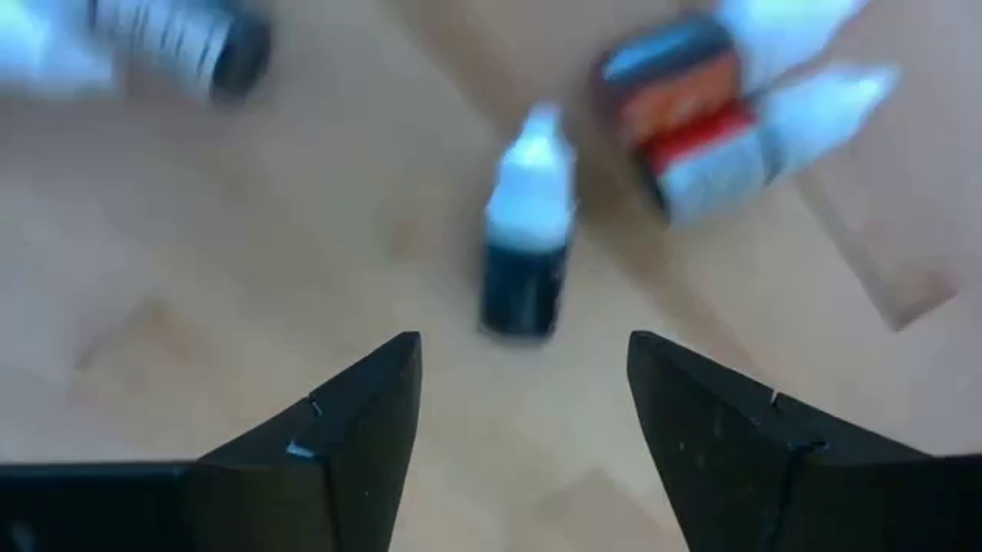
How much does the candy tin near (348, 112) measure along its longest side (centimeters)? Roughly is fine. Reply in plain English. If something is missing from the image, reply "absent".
absent

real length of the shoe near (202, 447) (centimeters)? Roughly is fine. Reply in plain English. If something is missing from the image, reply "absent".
absent

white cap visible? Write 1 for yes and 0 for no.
1

